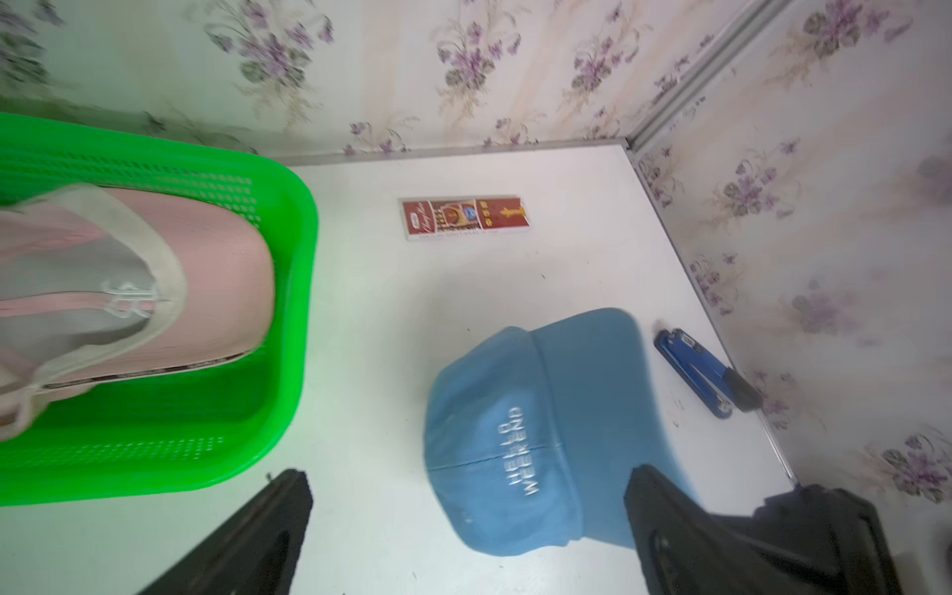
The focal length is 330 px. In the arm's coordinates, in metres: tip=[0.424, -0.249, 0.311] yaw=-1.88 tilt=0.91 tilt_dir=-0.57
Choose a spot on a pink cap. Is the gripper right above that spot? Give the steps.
Pink cap: at (154, 288)
Where the gripper would land: (381, 453)
Error right in the image ≈ -0.232 m
Error up in the image ≈ 0.140 m
Image right, in the arm's axes = (cos(yaw), sin(yaw)) = (cos(-1.88), sin(-1.88)) = (-0.304, -0.953)
Image up, in the arm's axes = (-sin(yaw), cos(yaw)) = (0.953, -0.304)
Move = error right · image right + error up · image up = -0.232 · (-0.304, -0.953) + 0.140 · (0.953, -0.304) = (0.204, 0.179) m
Target = tip + move = (0.424, -0.249) + (0.204, 0.179) = (0.628, -0.070) m
Distance to move = √(0.204² + 0.179²) = 0.271 m
Lined up (within 0.02 m)? 0.271 ≥ 0.02, so no
